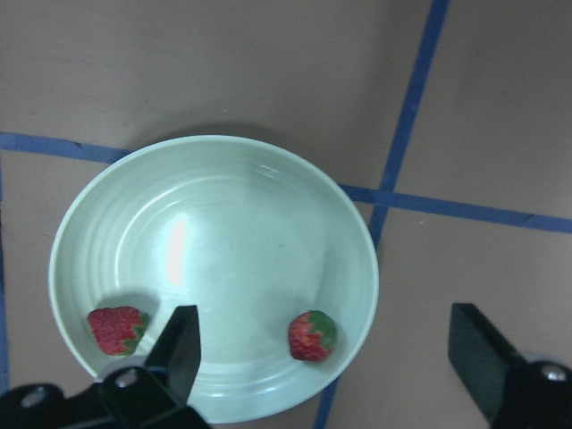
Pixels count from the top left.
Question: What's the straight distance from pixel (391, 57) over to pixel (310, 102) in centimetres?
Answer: 5.2 cm

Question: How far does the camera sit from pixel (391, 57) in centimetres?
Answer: 23.7 cm

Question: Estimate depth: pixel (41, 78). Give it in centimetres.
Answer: 23.3 cm

